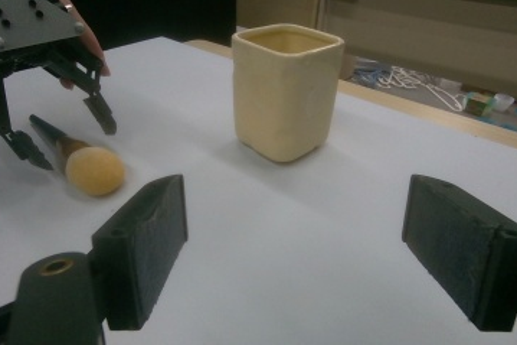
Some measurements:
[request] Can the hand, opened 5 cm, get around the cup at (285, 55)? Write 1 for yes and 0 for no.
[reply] 0
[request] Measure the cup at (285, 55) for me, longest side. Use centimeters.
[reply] 13.8
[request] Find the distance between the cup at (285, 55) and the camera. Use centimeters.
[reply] 24.3
